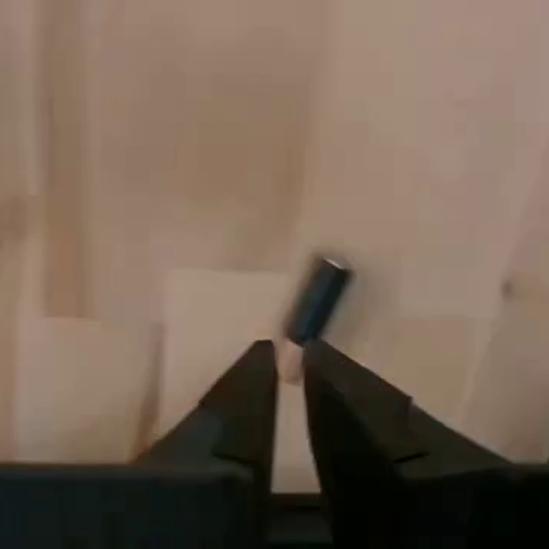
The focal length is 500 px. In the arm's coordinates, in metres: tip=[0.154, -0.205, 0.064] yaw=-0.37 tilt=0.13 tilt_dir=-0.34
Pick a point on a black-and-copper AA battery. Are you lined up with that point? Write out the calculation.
Black-and-copper AA battery: at (330, 275)
Spot straight below the gripper: (251, 259)
Error right in the picture ≈ 0.028 m
Error up in the picture ≈ -0.005 m
Picture right, in the arm's axes = (cos(yaw), sin(yaw)) = (cos(-0.37), sin(-0.37)) = (0.932, -0.362)
Picture up, in the arm's axes = (-sin(yaw), cos(yaw)) = (0.362, 0.932)
Move = error right * picture right + error up * picture up = 0.028 * (0.932, -0.362) + (-0.005) * (0.362, 0.932) = (0.024, -0.015) m
Goal = tip + move = (0.154, -0.205) + (0.024, -0.015) = (0.178, -0.220) m
Length of the move = sqrt(0.024^2 + (-0.015)^2) = 0.028 m
Lined up (within 0.02 m)? 0.028 >= 0.02, so no
